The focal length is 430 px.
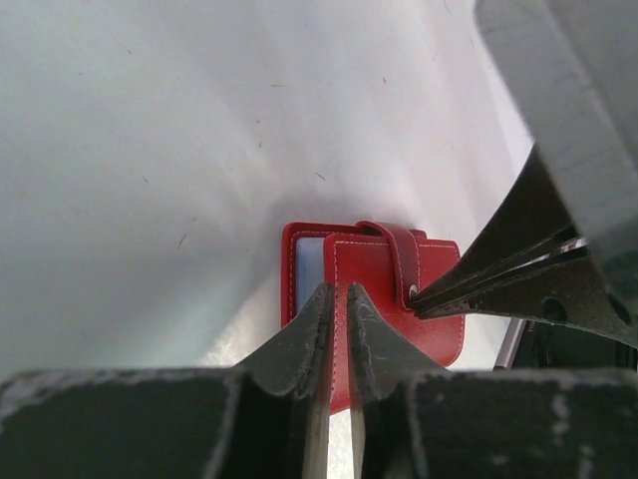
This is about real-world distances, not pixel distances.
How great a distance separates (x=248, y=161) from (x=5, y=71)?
0.241ft

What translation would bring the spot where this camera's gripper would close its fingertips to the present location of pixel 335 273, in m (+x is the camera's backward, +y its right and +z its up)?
(-0.006, -0.001, 0.006)

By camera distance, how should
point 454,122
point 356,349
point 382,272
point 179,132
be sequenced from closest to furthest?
point 356,349
point 179,132
point 382,272
point 454,122

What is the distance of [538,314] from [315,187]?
10.3cm

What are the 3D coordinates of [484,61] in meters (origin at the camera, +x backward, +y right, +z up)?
(-0.321, 0.128, 0.137)

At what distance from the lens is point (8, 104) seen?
0.110 metres

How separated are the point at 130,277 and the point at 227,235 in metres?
0.036

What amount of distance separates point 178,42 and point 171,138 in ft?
0.106

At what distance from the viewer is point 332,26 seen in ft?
0.647

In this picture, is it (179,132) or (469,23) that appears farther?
(469,23)

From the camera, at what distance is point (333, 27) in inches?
7.79

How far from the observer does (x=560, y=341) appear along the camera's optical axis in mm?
351

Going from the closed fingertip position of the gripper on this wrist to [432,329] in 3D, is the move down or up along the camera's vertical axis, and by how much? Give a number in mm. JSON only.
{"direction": "down", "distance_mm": 24}

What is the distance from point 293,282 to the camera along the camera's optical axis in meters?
0.168

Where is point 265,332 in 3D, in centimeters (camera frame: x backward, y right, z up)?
(-16.4, -2.0, -3.5)

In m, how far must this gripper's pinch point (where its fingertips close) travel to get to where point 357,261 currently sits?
0.019

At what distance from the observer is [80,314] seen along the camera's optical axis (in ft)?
0.391

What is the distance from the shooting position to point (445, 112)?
273mm

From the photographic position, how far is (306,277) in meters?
0.163

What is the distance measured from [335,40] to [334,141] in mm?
48

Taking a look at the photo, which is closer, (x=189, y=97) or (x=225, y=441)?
(x=225, y=441)

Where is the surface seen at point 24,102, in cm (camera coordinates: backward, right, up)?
(-11.2, -7.4, 3.5)

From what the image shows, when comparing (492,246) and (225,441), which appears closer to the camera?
(225,441)

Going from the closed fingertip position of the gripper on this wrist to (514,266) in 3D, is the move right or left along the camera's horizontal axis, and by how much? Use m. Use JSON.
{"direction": "right", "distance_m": 0.051}

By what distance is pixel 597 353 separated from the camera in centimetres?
33.8

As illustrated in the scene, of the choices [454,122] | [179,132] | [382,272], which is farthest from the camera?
[454,122]
